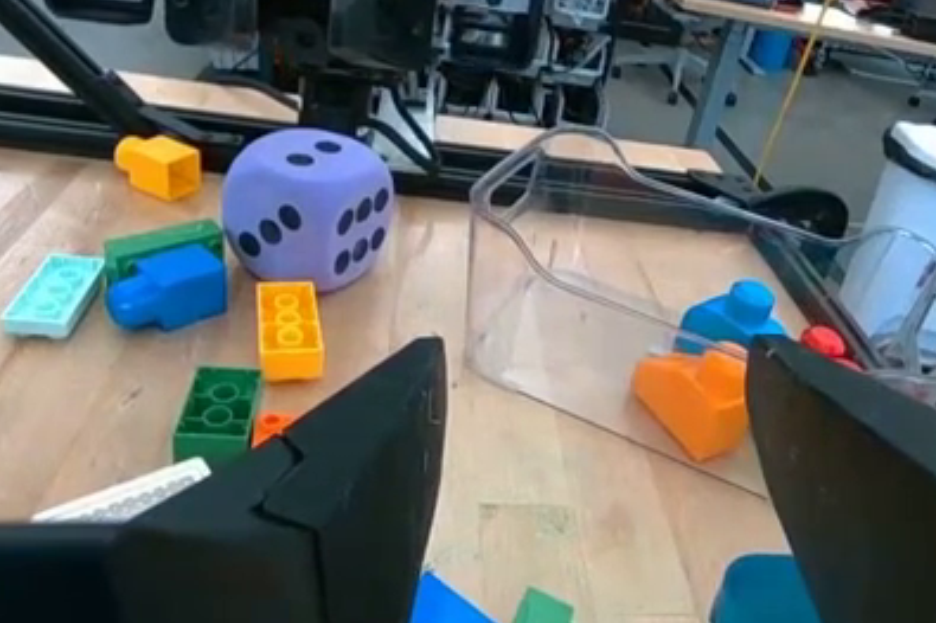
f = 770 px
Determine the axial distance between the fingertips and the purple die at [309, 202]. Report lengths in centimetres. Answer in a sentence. The fingertips would draw even with the purple die at [309, 202] after a forward move of 32.8 centimeters.
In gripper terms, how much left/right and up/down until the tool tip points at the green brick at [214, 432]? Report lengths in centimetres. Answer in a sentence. Pointing the fingers straight at the green brick at [214, 432] calls for a shift of 14.9 centimeters to the left and 14.8 centimeters down.
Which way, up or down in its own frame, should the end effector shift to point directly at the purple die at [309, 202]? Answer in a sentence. To aim directly at the purple die at [309, 202], the end effector must shift, in its own frame, down.
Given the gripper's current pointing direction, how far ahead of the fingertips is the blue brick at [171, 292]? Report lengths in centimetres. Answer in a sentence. Moving straight along its axis, the tool tip reaches the level of the blue brick at [171, 292] after 28.1 centimeters.
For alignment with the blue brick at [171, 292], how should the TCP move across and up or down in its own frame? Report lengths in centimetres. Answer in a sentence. The sideways and vertical offset from the gripper's axis to the blue brick at [171, 292] is 20.2 centimeters to the left and 12.1 centimeters down.
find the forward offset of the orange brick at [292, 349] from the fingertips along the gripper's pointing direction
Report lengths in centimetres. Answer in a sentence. Along the tool axis, the orange brick at [292, 349] sits beyond the tool tip by 25.8 centimeters.
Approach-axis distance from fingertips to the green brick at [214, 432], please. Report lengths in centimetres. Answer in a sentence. For the fingertips to be even with the green brick at [214, 432], the arm must advance 19.2 centimeters.
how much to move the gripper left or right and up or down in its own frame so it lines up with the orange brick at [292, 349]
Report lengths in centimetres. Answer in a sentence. The alignment correction needed for the orange brick at [292, 349] in the end effector's frame is 13.1 centimeters to the left and 14.3 centimeters down.
